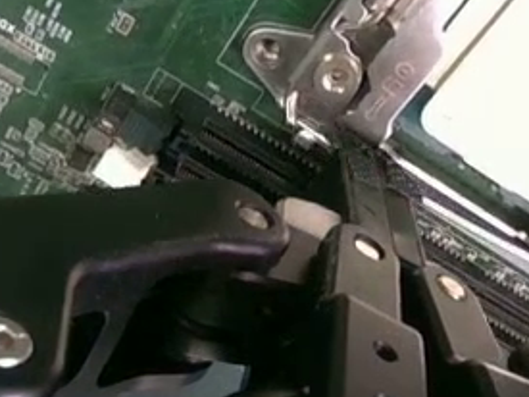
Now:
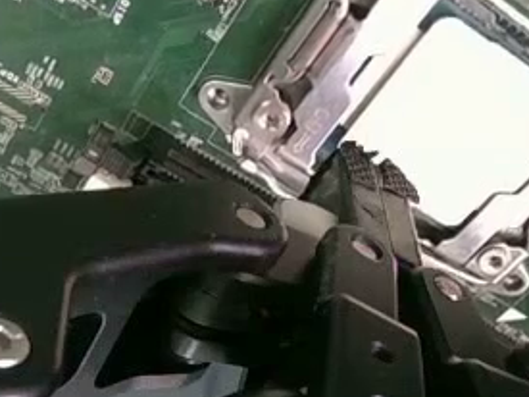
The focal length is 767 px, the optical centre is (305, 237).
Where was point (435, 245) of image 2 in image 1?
out of view
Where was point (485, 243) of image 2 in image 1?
out of view
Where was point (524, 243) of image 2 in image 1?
out of view
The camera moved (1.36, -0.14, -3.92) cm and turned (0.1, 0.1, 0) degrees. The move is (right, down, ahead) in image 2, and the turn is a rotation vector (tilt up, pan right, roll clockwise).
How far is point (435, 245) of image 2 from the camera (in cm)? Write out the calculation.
Match in image 1: out of view, so can't triangulate
Depth ≈ 19.7 cm
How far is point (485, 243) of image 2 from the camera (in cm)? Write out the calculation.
Match in image 1: out of view, so can't triangulate
Depth ≈ 19.7 cm
